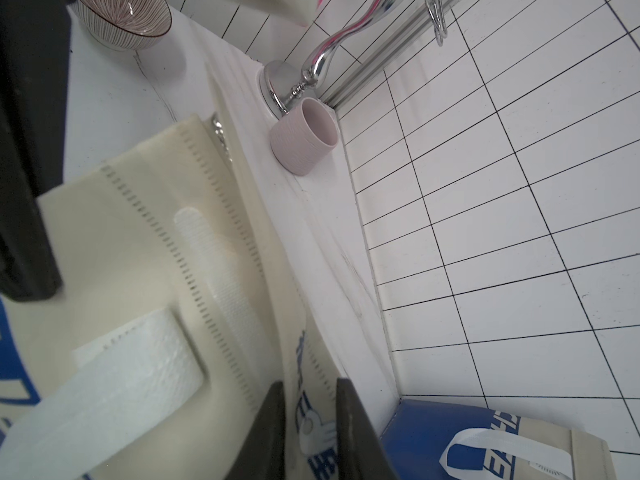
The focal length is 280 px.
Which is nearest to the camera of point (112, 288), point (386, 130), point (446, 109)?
point (112, 288)

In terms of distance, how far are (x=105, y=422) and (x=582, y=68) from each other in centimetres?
67.7

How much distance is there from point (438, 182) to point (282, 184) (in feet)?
1.025

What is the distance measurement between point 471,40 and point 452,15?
8.0 centimetres

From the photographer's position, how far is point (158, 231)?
92mm

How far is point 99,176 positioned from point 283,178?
46.3cm

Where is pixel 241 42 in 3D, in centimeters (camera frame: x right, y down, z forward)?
(-16.6, -38.9, 57.4)

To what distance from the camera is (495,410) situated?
1.435ft

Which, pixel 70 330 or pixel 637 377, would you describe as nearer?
pixel 70 330

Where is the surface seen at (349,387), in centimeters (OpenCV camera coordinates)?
(0.9, 4.3, 8.7)

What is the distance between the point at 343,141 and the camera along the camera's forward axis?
75.4 centimetres

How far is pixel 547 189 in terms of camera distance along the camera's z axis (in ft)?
1.461

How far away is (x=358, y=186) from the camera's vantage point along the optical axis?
0.690 m

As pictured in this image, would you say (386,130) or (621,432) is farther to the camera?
(386,130)

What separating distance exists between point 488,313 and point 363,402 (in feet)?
0.884

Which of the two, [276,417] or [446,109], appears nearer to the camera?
[276,417]

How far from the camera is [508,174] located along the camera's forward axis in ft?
1.586

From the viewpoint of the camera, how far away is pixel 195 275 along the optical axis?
0.310ft

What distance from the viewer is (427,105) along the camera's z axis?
60.4cm

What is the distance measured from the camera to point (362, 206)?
67.2cm

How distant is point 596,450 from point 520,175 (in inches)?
14.16

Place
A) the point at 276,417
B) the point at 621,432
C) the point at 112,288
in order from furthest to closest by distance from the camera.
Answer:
the point at 621,432 → the point at 112,288 → the point at 276,417

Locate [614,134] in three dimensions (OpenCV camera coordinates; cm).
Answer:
(42.0, -14.0, 40.7)
